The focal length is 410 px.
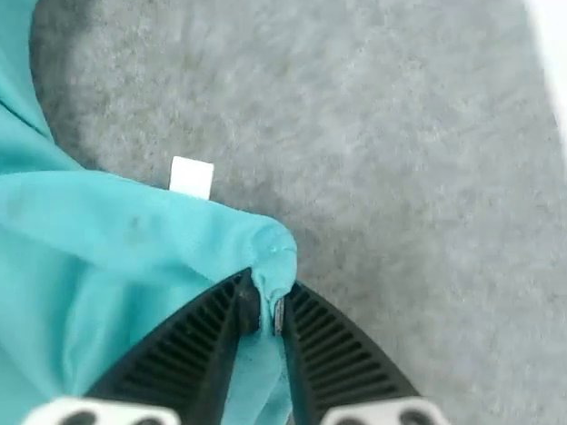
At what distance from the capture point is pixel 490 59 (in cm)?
25.8

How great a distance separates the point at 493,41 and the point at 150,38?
20.6 centimetres

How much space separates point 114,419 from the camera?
0.070 m

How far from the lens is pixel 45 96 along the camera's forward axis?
0.606 feet

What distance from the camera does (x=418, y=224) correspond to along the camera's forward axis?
255 mm

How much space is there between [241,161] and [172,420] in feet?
0.515

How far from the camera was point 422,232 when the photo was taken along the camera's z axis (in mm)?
256

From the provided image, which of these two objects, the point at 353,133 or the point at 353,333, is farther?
the point at 353,133

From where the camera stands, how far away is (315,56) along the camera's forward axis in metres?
0.222

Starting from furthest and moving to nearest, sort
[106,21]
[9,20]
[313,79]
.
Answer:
[313,79]
[106,21]
[9,20]

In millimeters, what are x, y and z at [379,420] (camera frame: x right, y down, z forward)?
(17, 37, 73)

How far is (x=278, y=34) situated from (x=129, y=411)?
0.193 m

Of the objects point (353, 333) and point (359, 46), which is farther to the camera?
point (359, 46)

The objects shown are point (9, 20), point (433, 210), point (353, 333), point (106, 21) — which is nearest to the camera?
point (353, 333)

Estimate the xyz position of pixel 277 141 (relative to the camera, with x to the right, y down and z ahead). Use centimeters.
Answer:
(-0.3, -3.8, 22.0)

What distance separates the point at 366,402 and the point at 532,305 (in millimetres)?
269

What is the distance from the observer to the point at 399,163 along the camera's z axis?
0.245 m

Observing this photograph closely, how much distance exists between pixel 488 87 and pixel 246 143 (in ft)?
0.532

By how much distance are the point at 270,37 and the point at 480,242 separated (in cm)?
18.6

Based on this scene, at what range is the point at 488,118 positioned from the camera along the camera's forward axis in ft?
0.862

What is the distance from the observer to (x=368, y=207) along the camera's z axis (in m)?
0.242

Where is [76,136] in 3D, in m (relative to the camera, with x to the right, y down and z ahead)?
(-0.094, -0.035, 0.190)

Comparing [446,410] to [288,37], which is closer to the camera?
[288,37]
